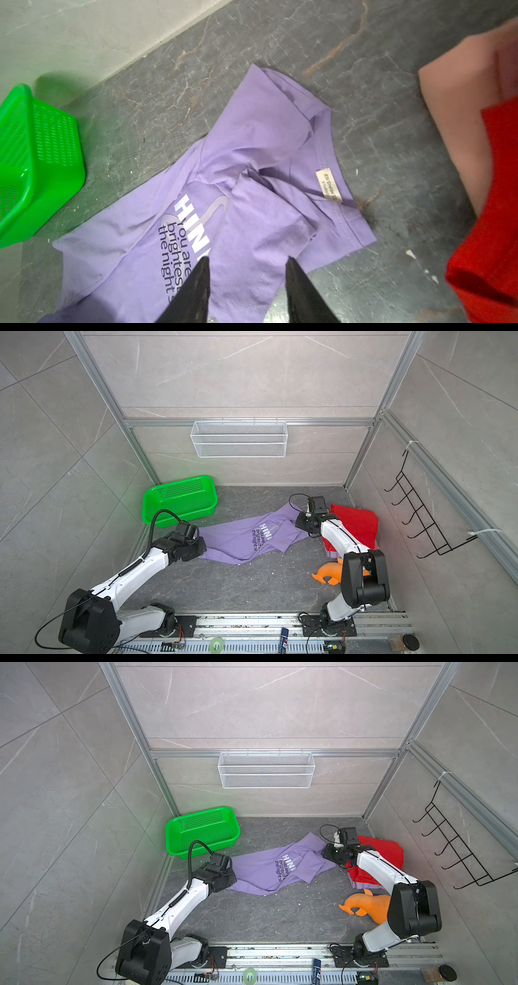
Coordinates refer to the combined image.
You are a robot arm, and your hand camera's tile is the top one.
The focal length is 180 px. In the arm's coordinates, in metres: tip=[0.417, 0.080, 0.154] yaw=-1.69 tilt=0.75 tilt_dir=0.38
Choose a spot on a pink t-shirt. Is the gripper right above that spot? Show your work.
Pink t-shirt: pixel (459, 111)
Spot straight below the gripper: (292, 225)
Gap right in the picture ≈ 0.149 m
Gap up in the picture ≈ 0.097 m
Picture right, in the arm's axes = (cos(yaw), sin(yaw)) = (cos(-1.69), sin(-1.69)) = (-0.119, -0.993)
Picture up, in the arm's axes = (-sin(yaw), cos(yaw)) = (0.993, -0.119)
Move = gap right · picture right + gap up · picture up = 0.149 · (-0.119, -0.993) + 0.097 · (0.993, -0.119) = (0.079, -0.160) m
Goal = tip + move = (0.417, 0.080) + (0.079, -0.160) = (0.496, -0.080) m
Length of the move = √(0.079² + (-0.160)²) = 0.178 m
Lined up (within 0.02 m)? 0.178 ≥ 0.02, so no
